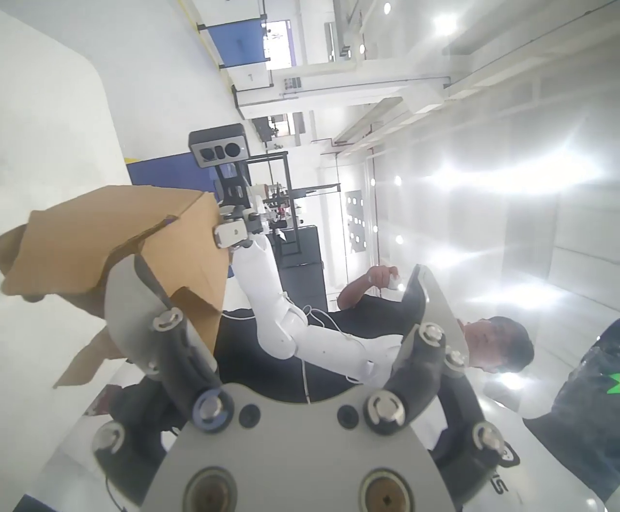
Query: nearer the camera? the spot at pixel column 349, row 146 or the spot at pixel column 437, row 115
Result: spot at pixel column 437, row 115
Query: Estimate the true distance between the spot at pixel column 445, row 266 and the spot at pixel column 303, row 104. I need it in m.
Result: 5.15
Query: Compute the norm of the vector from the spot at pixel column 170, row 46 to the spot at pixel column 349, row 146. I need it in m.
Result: 5.76
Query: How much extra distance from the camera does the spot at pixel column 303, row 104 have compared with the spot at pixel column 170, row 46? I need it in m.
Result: 2.97
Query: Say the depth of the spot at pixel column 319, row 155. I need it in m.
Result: 7.12
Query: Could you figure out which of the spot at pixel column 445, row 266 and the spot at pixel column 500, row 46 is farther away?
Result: spot at pixel column 445, row 266
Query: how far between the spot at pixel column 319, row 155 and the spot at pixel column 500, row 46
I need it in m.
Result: 4.62
